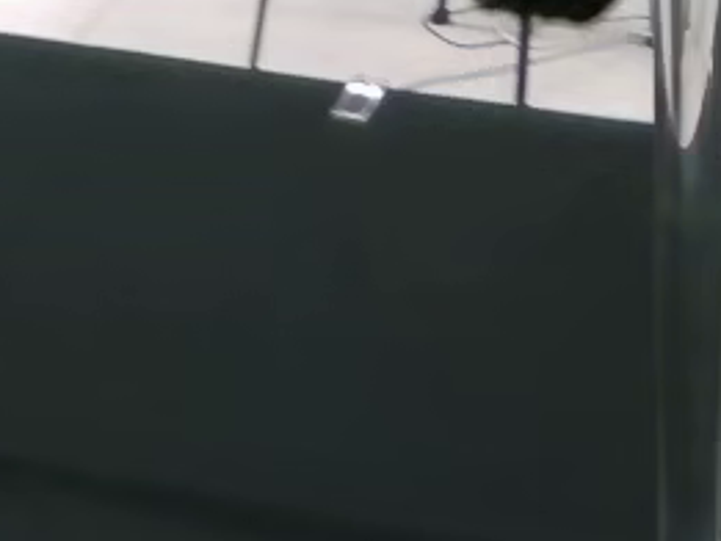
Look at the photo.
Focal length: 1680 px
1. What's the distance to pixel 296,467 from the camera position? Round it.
Around 64 cm.
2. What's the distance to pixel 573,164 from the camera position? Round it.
Around 83 cm.
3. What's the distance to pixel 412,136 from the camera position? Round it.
Around 85 cm.
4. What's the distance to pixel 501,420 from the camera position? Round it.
Around 66 cm.
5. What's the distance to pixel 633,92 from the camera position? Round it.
Around 245 cm.
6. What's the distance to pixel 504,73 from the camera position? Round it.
Around 252 cm.
